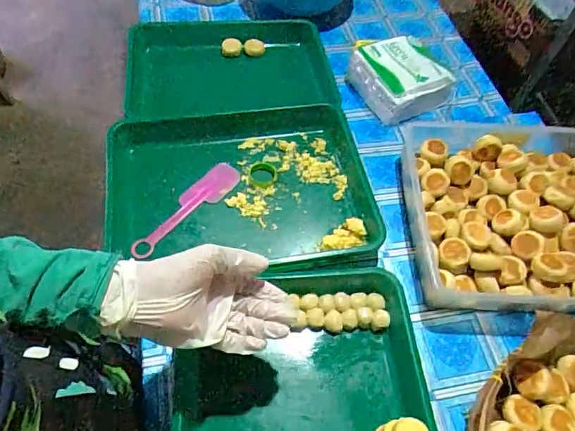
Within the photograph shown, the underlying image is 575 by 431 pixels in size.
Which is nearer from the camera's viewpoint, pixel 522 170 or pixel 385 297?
pixel 385 297

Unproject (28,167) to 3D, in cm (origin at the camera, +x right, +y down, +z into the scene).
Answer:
(-93.0, -17.1, 158.5)

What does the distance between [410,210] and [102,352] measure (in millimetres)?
432

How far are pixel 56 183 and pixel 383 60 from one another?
1.292m

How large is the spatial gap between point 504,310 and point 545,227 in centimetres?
12.6

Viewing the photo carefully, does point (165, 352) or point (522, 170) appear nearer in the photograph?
point (165, 352)

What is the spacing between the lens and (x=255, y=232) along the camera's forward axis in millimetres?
616

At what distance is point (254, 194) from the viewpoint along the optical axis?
637mm

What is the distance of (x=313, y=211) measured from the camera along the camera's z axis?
25.13 inches

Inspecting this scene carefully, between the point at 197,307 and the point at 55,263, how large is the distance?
122 mm

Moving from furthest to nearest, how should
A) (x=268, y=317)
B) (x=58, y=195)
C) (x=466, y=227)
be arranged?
(x=58, y=195) > (x=466, y=227) > (x=268, y=317)

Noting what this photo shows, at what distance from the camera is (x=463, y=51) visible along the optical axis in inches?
37.51

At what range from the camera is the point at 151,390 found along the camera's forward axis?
50.7cm

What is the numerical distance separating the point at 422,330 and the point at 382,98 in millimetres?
402

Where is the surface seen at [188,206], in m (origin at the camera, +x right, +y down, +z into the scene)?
(-0.141, -0.013, 0.628)

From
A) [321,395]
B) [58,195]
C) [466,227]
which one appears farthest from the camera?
[58,195]

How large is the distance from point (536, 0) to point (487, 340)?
1.004 meters

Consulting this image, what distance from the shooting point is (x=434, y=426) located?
49.6 cm

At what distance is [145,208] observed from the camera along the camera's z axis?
63.1 cm

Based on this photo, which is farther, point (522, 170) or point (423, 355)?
point (522, 170)

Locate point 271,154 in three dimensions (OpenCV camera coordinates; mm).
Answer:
(-24, -94, 681)

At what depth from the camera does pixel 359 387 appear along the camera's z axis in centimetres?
51.6

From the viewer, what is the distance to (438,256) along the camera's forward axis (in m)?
0.575
